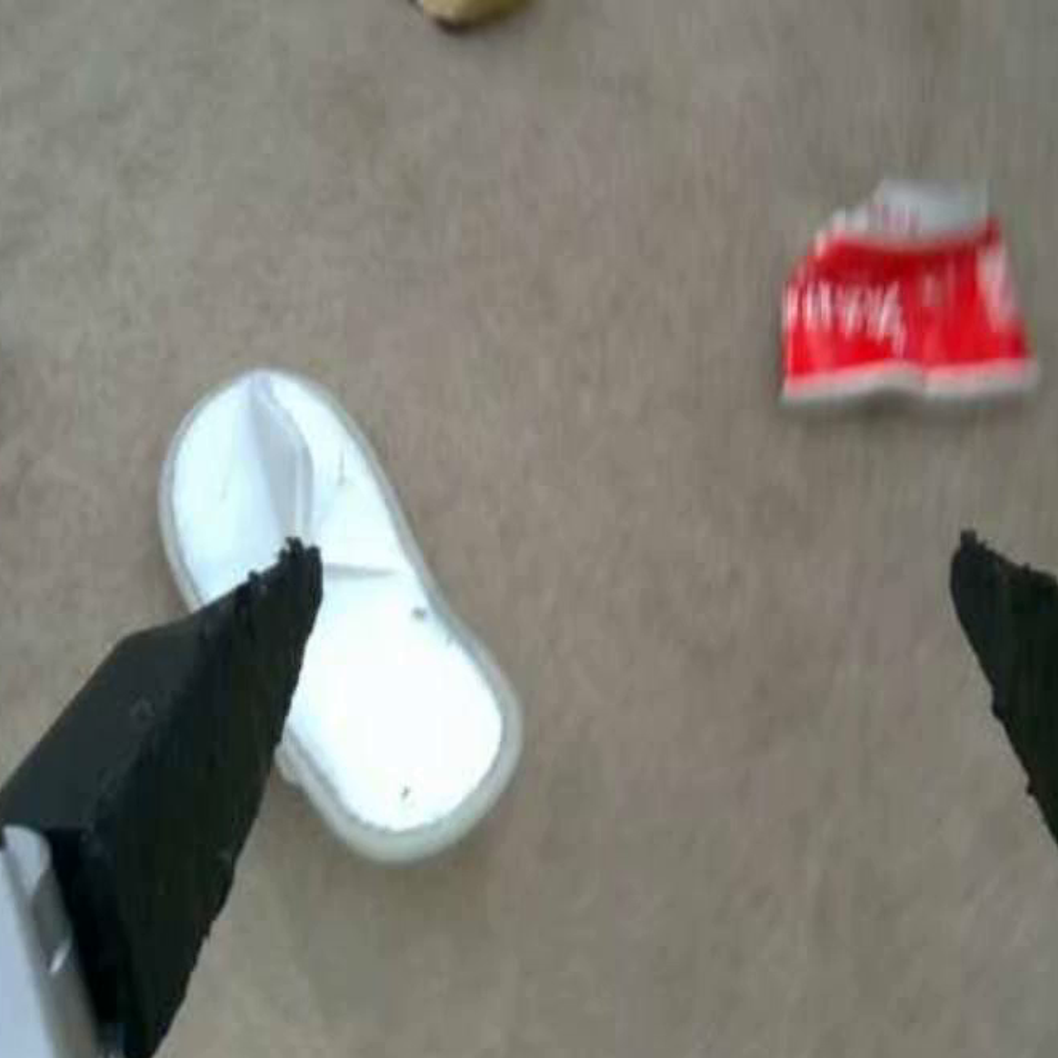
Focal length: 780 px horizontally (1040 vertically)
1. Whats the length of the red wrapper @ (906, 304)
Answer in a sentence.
Measured along its longest side, the red wrapper @ (906, 304) is about 14.5 cm.
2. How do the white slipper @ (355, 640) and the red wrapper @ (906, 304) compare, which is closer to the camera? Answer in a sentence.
Of the white slipper @ (355, 640) and the red wrapper @ (906, 304), the shallower in depth is the white slipper.
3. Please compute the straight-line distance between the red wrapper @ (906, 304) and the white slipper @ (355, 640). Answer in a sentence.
Measured in 3D, the distance from the red wrapper @ (906, 304) to the white slipper @ (355, 640) is 35.4 cm.
